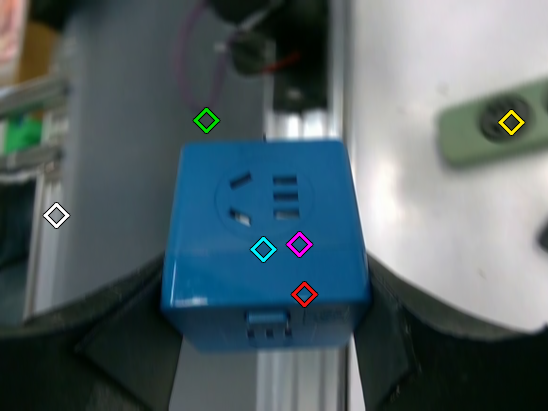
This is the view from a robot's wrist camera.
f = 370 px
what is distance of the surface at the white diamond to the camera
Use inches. 25 in
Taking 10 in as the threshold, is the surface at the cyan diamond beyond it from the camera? Nope
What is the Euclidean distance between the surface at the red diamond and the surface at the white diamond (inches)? 26 in
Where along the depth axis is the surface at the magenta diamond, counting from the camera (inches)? 4 in
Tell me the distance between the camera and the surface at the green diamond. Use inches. 19 in
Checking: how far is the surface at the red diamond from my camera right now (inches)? 4 in
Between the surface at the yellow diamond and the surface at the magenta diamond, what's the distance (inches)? 10 in
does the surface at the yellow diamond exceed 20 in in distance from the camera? Nope
